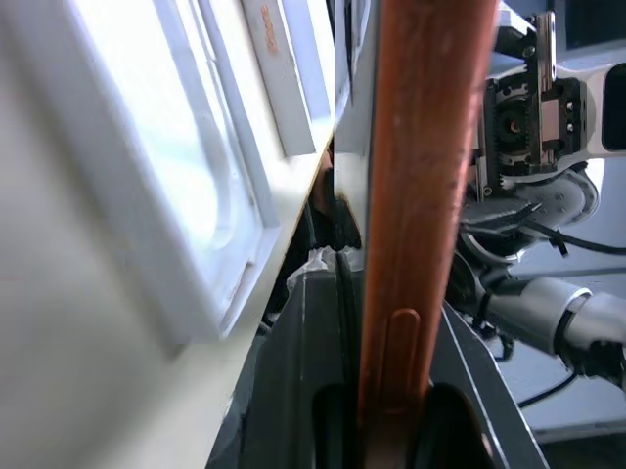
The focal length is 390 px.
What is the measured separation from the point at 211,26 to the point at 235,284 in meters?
0.131

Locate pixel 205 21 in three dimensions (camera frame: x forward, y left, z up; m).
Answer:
(0.186, 0.052, 0.105)

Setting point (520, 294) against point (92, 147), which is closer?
point (92, 147)

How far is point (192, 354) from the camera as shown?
0.560ft

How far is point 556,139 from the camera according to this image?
7.71 inches

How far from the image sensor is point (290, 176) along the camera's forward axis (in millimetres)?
317

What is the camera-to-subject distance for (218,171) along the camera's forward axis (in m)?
0.196

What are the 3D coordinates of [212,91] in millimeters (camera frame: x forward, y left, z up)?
(193, 50, 73)

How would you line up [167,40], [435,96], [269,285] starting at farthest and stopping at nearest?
[269,285] > [167,40] > [435,96]

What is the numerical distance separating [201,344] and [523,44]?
0.219 m

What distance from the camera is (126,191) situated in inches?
5.22

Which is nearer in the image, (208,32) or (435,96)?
(435,96)

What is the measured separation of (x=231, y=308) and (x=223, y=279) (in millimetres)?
15

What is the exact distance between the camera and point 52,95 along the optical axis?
11.1cm

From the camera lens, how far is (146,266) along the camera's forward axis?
144 mm

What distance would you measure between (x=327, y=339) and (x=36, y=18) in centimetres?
11.7

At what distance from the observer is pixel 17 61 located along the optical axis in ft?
0.337

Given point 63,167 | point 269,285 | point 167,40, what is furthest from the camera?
point 269,285

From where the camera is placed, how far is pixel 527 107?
0.200 meters

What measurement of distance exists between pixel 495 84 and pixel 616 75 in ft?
0.173

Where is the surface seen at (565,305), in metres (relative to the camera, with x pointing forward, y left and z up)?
(0.315, -0.210, -0.057)

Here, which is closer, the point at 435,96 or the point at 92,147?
the point at 435,96

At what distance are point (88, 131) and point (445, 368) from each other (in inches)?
4.78
